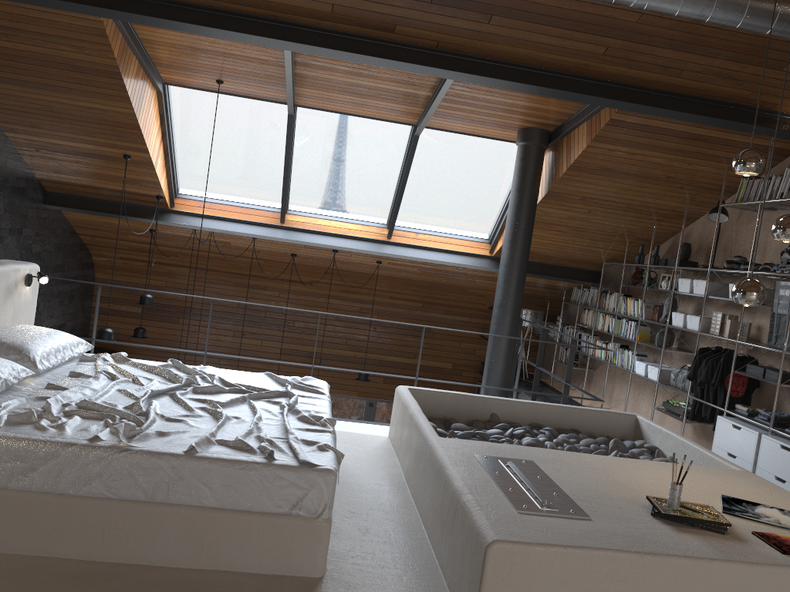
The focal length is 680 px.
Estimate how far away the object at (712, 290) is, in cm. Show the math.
Endpoints: (693, 286), (729, 290)
Real span ≈ 33.5 cm
Span in pixels = √((729 - 693)² + (290 - 286)²) = 36 px
Depth = focal length · real span / span in pixels = 680 · 33.5 / 36 = 632.8 cm
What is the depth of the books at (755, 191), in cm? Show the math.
Endpoints: (758, 177), (753, 201)
Real span ≈ 21.2 cm
Span in pixels = √((758 - 753)² + (201 - 177)²) = 25 px
Depth = focal length · real span / span in pixels = 680 · 21.2 / 25 = 576.6 cm
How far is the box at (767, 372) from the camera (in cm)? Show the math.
Endpoints: (746, 368), (789, 379)
Real span ≈ 36.1 cm
Span in pixels = √((789 - 746)² + (379 - 368)²) = 44 px
Depth = focal length · real span / span in pixels = 680 · 36.1 / 44 = 557.9 cm
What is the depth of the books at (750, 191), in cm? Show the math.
Endpoints: (751, 178), (748, 202)
Real span ≈ 20.4 cm
Span in pixels = √((751 - 748)² + (202 - 178)²) = 24 px
Depth = focal length · real span / span in pixels = 680 · 20.4 / 24 = 578.0 cm
